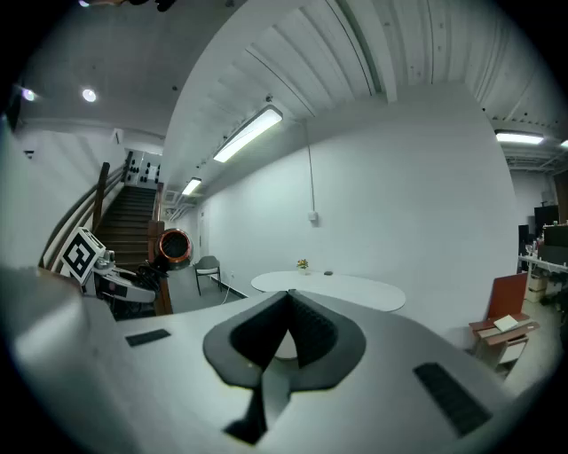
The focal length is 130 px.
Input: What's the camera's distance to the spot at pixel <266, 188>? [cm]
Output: Close to 185.0 cm.
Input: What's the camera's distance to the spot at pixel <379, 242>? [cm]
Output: Close to 96.6 cm.
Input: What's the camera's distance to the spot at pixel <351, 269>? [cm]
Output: Close to 110.5 cm.
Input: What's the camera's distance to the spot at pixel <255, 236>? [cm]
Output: Close to 196.1 cm.
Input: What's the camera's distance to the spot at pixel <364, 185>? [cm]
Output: Close to 105.7 cm.
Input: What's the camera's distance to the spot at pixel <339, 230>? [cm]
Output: Close to 119.4 cm.
